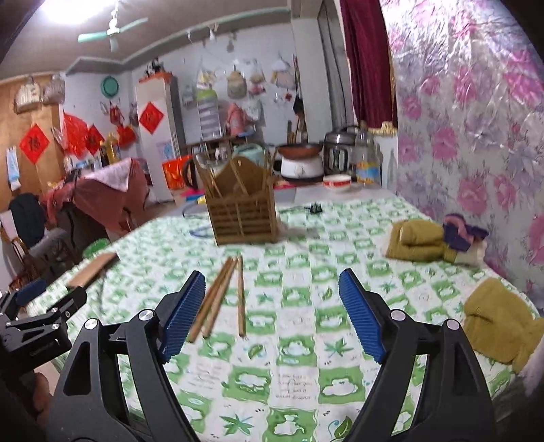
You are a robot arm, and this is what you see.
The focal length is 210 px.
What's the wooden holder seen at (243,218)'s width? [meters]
0.153 meters
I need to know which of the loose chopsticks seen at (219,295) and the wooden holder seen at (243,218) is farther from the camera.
The wooden holder
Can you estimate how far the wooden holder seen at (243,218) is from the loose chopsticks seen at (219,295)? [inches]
7.8 inches
